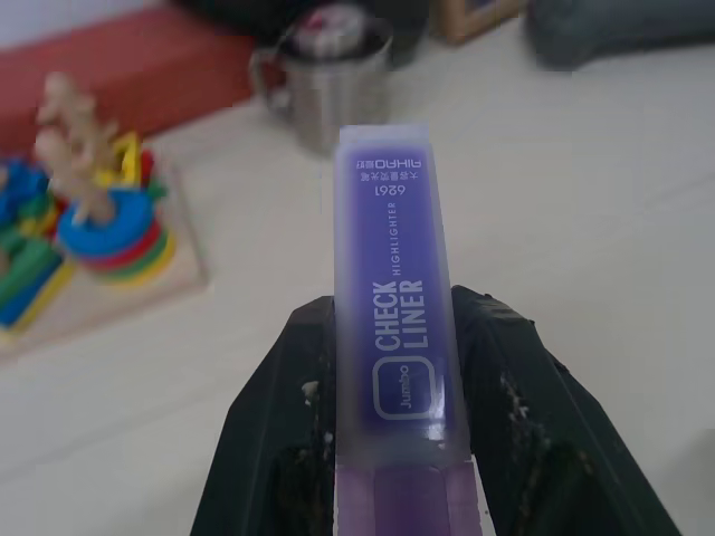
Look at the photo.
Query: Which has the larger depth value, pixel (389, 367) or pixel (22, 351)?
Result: I'd go with pixel (22, 351).
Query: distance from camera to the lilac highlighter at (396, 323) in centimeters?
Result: It's roughly 8.6 cm from the lens.
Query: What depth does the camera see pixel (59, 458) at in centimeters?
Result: Roughly 21.5 cm.
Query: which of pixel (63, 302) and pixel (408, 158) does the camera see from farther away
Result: It would be pixel (63, 302).
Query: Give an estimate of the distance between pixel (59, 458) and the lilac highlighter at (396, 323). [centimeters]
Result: 21.7 cm or so.
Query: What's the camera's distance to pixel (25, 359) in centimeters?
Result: The depth is 25.4 cm.
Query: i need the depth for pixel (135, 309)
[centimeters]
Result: Depth: 26.9 cm.
